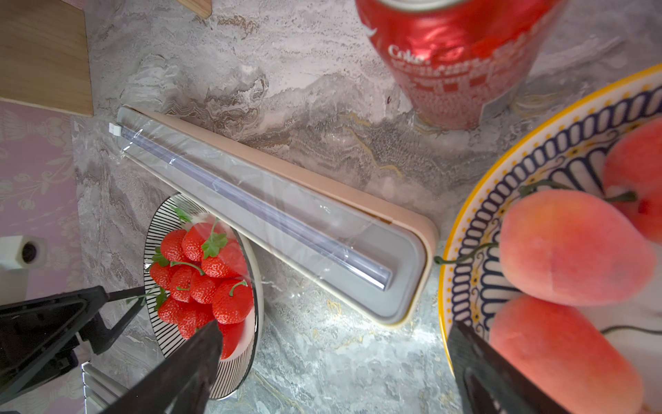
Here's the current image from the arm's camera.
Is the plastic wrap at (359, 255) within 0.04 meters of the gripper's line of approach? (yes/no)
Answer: yes
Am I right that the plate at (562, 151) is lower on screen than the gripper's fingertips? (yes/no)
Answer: No.
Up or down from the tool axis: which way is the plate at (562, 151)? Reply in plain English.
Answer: For pointing at the plate at (562, 151), the required vertical shift in gripper coordinates is up.
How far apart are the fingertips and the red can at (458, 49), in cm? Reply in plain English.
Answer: The red can at (458, 49) lies roughly 10.2 centimeters from the fingertips.
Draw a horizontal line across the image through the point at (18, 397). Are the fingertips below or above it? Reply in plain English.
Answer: The fingertips appear above the point at (18, 397) in the image.
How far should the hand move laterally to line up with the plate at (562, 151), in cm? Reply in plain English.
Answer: Taken left-right from the claw, the plate at (562, 151) is located 11.3 centimeters right.
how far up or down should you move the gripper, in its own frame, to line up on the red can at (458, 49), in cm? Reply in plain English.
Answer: The up/down offset of the red can at (458, 49) from the tool axis, in the end effector's frame, is 9.5 centimeters up.
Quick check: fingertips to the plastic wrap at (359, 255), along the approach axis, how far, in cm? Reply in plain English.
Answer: Only counting the approach direction, the plastic wrap at (359, 255) is forward of the fingertip plane by 4.6 centimeters.
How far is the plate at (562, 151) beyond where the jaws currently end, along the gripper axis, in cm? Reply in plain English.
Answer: Along where the gripper points, the separation between its tips and the plate at (562, 151) is 5.1 centimeters.
